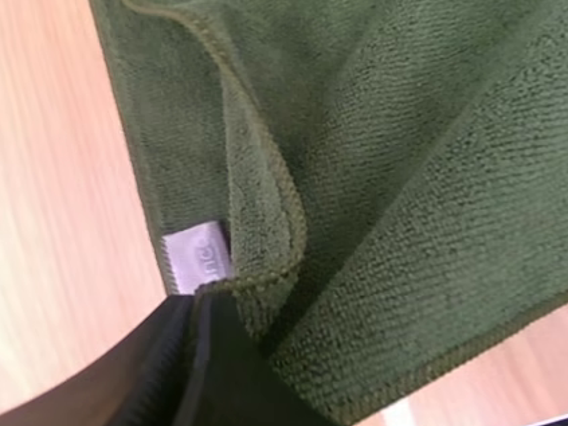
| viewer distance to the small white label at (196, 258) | 0.22 meters |
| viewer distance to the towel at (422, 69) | 0.23 meters |
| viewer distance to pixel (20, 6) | 0.23 meters |
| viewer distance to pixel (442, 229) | 0.18 meters |
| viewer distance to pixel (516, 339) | 0.22 meters |
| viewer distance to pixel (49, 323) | 0.23 meters |
